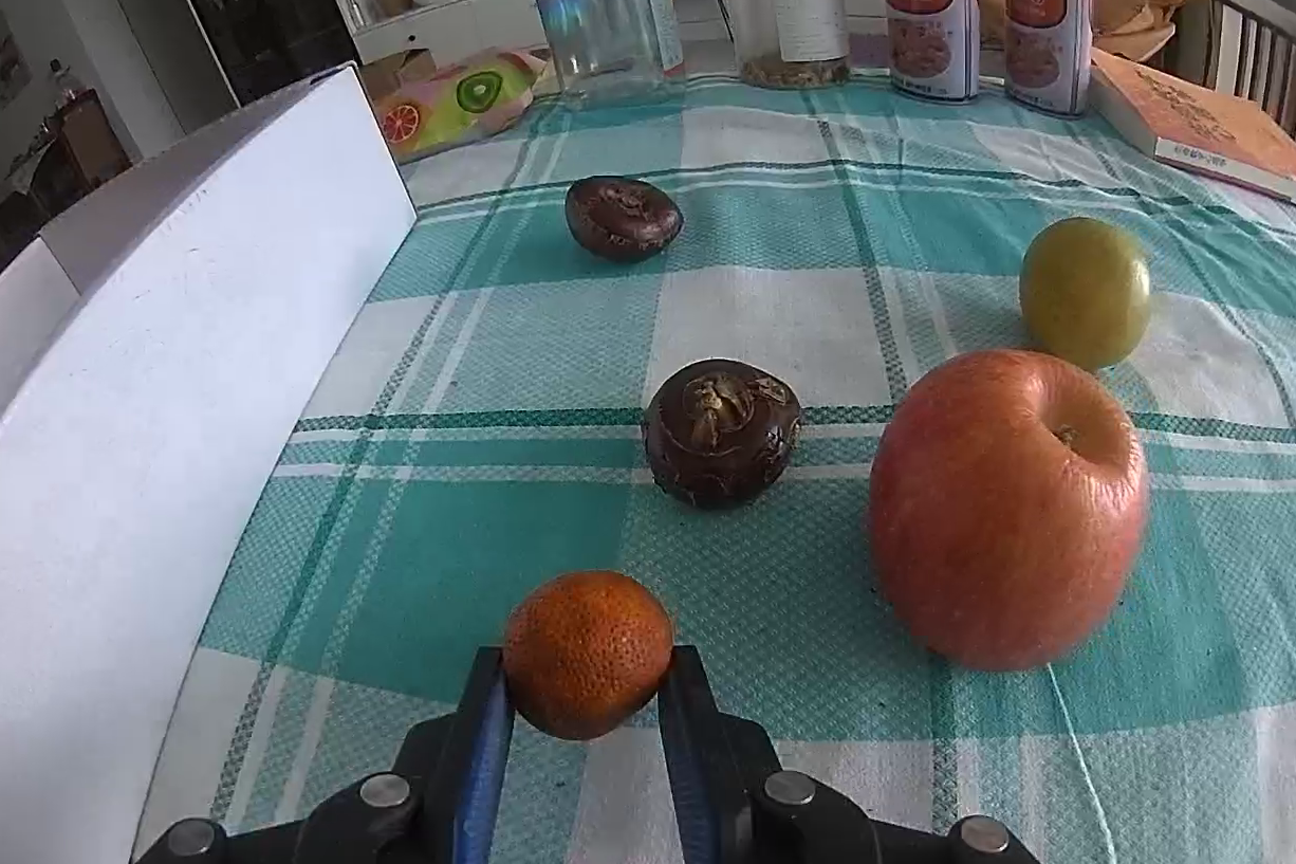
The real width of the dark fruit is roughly 4.1 cm.
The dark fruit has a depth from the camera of 16.0 cm.
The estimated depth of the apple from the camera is 9.7 cm.
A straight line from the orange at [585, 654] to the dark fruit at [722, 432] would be 7.4 cm long.
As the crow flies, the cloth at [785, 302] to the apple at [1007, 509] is 14.0 cm.
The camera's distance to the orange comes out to 11.1 cm.
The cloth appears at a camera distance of 21.6 cm.
